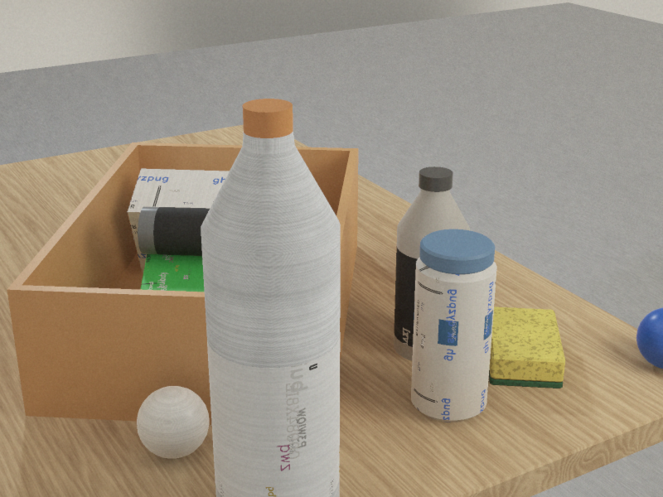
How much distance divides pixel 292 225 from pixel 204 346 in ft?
0.804

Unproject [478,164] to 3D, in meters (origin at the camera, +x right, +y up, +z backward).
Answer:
(0.562, 0.321, -3.816)

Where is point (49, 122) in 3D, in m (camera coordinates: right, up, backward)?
(-1.218, 0.546, -4.316)

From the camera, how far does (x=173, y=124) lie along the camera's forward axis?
14.054ft

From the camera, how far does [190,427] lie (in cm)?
76.9

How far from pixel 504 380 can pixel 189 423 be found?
29.1 cm

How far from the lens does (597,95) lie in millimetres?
4708

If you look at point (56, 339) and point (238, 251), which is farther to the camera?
point (56, 339)

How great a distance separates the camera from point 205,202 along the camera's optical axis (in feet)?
3.407

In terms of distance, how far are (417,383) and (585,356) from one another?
19.6 cm

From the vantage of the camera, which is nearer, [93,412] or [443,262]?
[443,262]

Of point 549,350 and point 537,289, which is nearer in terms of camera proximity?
point 549,350

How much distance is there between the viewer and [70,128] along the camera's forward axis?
422.9 cm

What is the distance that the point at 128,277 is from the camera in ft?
3.582

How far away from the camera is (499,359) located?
0.883 meters

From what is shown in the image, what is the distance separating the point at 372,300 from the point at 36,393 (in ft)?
1.193

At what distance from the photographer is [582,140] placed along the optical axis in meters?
4.087
